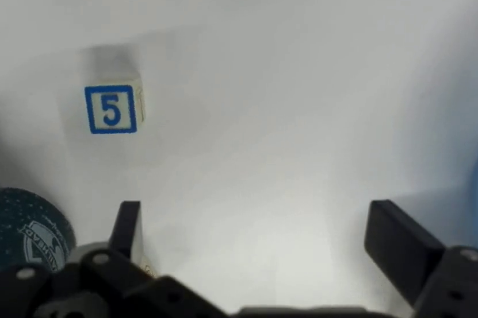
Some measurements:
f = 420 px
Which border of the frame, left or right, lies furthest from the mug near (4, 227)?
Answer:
right
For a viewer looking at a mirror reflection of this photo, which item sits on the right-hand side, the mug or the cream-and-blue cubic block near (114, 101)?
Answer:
the mug
